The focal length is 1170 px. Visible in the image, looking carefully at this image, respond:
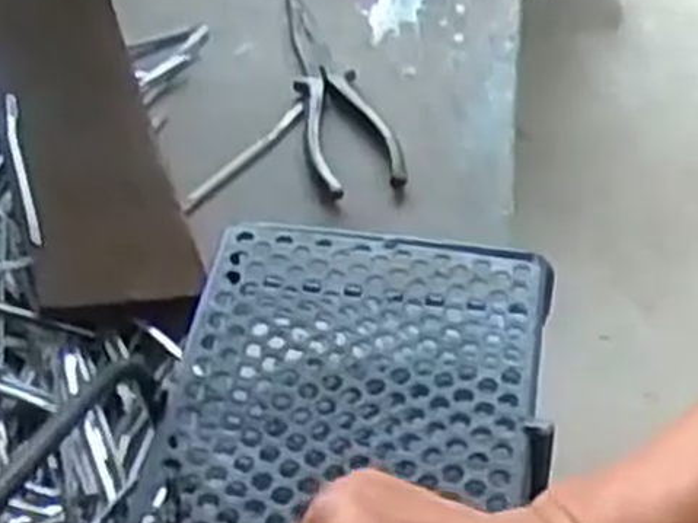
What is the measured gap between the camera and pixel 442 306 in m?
0.496

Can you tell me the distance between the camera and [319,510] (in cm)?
32.1

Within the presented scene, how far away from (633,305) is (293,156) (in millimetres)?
698

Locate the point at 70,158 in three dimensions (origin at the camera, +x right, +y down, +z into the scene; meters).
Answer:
(-0.148, -0.055, 0.632)

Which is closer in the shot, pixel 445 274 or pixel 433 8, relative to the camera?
pixel 445 274

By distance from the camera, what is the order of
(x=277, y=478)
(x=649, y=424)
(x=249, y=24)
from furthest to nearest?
(x=649, y=424)
(x=249, y=24)
(x=277, y=478)

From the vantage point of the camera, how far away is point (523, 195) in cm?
133.2

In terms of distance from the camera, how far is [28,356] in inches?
22.89

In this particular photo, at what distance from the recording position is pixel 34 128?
25.11 inches

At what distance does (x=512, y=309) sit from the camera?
495 mm

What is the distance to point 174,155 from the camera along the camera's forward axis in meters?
0.662

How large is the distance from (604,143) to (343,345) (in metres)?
0.974

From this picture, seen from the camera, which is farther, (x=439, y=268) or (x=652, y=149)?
(x=652, y=149)

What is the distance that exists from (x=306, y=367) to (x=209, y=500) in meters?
0.069

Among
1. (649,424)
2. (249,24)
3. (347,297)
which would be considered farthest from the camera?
(649,424)

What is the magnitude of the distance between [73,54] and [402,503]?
1.412 feet

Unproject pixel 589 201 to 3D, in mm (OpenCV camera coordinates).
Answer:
(276, -69, 1332)

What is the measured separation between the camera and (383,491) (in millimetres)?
332

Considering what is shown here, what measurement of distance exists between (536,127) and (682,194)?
19.0 centimetres

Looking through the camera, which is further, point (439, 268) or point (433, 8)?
point (433, 8)

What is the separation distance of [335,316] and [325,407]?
46mm

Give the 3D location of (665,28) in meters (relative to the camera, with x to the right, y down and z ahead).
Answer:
(0.404, -0.298, 1.475)

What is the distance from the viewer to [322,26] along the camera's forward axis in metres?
0.733
